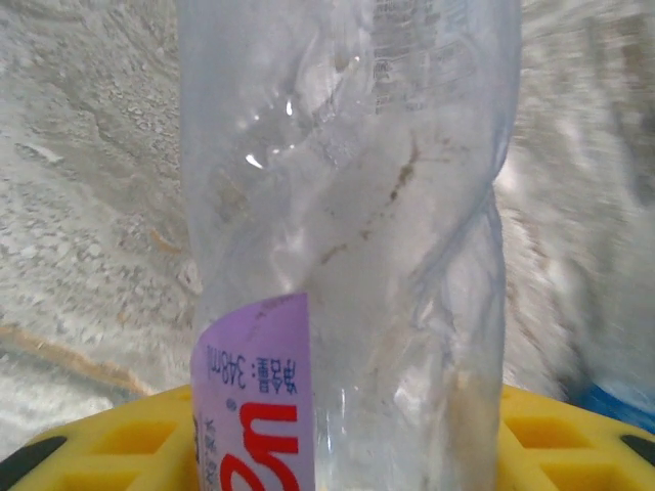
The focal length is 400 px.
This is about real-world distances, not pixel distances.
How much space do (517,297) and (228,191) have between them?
115 millimetres

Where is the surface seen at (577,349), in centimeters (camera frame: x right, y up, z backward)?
(10.2, -4.3, -16.6)

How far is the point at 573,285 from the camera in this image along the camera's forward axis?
16.4cm

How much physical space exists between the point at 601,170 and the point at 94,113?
188mm

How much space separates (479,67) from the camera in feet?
0.464

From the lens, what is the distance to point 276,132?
4.77 inches

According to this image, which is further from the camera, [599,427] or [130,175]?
[130,175]

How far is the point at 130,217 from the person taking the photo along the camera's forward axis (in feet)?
0.380

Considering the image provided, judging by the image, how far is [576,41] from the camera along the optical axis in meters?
0.161

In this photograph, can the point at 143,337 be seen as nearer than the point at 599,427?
No

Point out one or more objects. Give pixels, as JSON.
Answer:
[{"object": "clear plastic bottle", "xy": [348, 206]}]

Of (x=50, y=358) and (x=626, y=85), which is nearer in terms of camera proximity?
(x=50, y=358)

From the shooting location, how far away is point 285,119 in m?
0.123

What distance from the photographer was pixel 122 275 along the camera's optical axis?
0.116m

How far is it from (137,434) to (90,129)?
85mm

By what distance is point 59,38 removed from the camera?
0.359 feet

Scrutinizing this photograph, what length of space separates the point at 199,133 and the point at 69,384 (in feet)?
0.264

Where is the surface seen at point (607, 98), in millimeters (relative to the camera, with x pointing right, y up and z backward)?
(115, 62, -166)
